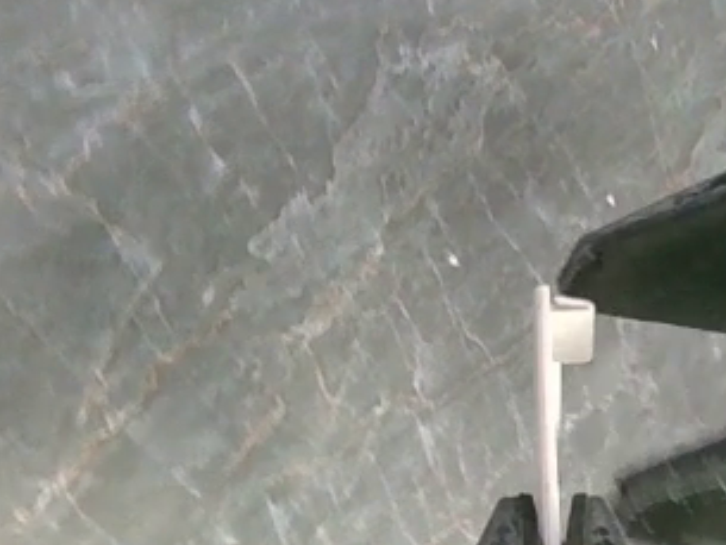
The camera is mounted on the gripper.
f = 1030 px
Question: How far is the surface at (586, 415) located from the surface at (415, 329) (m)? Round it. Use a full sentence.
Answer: The direct distance between the surface at (586, 415) and the surface at (415, 329) works out to 0.08 m.

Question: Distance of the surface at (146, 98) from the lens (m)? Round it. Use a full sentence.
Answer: The surface at (146, 98) is at a depth of 0.22 m.

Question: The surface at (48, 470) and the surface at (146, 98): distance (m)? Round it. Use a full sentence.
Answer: The segment joining the surface at (48, 470) and the surface at (146, 98) has a length of 0.07 m.

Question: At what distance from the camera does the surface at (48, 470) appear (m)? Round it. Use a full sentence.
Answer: The surface at (48, 470) lies at roughly 0.20 m from the camera.

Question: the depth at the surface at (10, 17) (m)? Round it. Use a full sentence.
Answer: The picture puts the surface at (10, 17) at a depth of 0.20 m.

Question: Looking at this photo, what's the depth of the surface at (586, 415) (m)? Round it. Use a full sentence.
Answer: The camera sees the surface at (586, 415) at a depth of 0.31 m.

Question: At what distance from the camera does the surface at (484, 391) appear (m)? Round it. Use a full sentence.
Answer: From where the picture was taken, the surface at (484, 391) is about 0.28 m away.

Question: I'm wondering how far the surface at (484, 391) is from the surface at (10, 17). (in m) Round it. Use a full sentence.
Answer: The straight-line distance between the surface at (10, 17) and the surface at (484, 391) is 0.14 m.

